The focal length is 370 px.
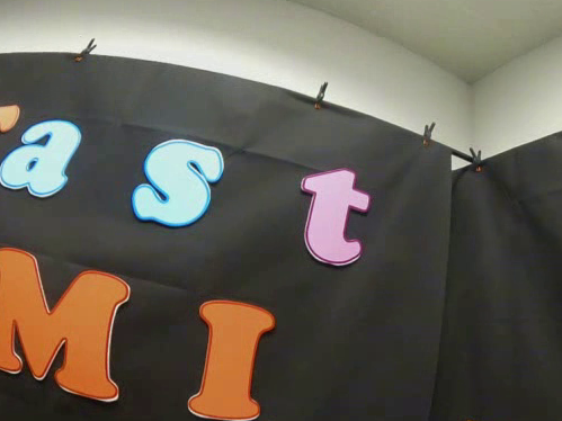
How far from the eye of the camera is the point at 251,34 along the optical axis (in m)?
1.846

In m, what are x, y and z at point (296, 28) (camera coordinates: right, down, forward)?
(0.017, -1.258, 1.939)

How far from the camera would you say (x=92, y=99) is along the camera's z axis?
32.81 inches

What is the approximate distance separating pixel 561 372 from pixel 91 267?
39.00 inches

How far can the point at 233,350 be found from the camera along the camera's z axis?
692mm

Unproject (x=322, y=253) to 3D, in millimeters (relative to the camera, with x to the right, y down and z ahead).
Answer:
(95, 112, 815)

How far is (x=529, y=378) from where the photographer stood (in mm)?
540

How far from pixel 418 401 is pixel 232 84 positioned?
1.086 metres

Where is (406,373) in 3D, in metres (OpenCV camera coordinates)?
(0.295, 0.451, 0.757)

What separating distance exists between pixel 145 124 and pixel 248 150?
0.275 m

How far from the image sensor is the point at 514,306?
66.7 centimetres

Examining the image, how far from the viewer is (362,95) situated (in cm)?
196.6

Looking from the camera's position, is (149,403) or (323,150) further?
(323,150)

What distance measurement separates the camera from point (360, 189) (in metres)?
0.911

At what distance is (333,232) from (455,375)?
1.711 feet

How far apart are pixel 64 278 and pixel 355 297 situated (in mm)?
660

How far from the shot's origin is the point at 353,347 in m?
0.753

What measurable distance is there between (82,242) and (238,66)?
1459 mm

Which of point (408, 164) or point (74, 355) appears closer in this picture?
point (74, 355)

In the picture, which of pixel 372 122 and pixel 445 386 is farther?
pixel 372 122

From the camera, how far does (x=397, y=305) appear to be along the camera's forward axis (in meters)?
0.818
